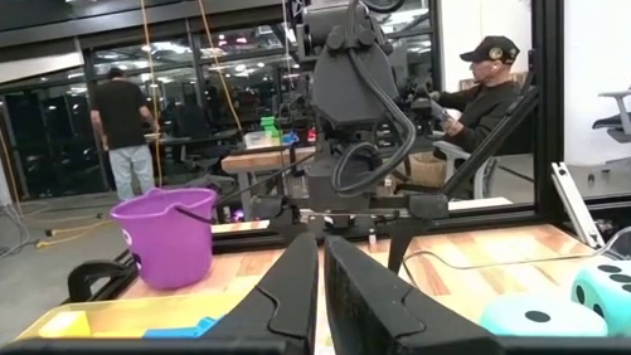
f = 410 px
hey which is further back, the spot at pixel (445, 56) or the spot at pixel (603, 62)
=> the spot at pixel (445, 56)
How far apart, point to point, are the spot at pixel (47, 324) and the spot at pixel (20, 93)? A rough figure will do.
=> 18 ft
Distance from camera: which is greater, the spot at pixel (326, 228) or the spot at pixel (47, 324)?
=> the spot at pixel (326, 228)
Between the spot at pixel (40, 27) and the spot at pixel (326, 228), what's the distance? A rough figure will do.
=> 18 ft
What distance separates the spot at pixel (603, 62) from the spot at pixel (445, 56)? A rough figure will do.
=> 5 ft
From where this photo was taken, how far away is the spot at pixel (20, 93)? A rough figure will do.
=> 15 ft
